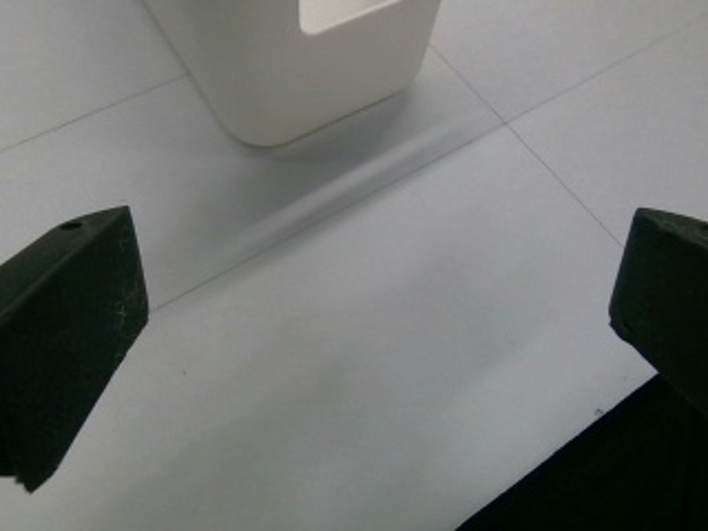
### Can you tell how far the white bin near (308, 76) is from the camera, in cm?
16.1 cm

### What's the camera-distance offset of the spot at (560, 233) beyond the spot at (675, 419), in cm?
2.7 cm

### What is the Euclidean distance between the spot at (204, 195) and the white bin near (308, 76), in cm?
5.9 cm

